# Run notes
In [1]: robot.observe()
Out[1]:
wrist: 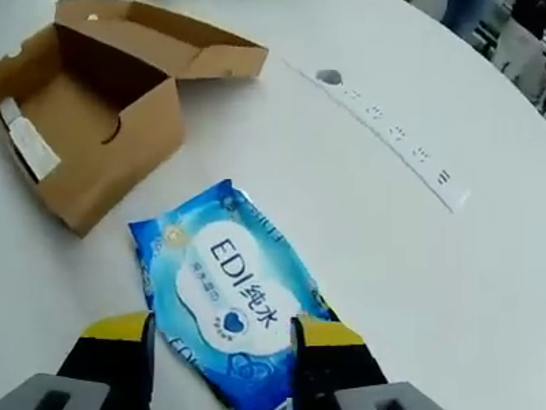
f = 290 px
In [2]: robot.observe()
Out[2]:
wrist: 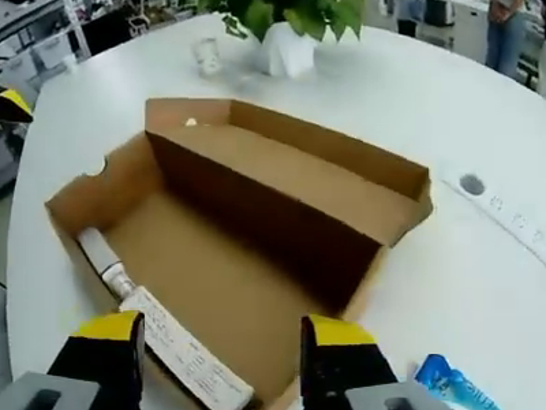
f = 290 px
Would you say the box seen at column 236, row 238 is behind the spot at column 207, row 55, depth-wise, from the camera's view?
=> no
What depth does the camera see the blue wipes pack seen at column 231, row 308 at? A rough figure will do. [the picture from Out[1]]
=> ~20 centimetres
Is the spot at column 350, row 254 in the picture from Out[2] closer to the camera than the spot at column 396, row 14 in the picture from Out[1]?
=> yes
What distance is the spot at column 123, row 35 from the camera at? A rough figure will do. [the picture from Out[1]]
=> ~29 centimetres
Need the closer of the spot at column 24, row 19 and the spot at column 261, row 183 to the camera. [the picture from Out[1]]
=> the spot at column 261, row 183
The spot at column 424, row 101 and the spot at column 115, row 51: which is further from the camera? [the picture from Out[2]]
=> the spot at column 115, row 51
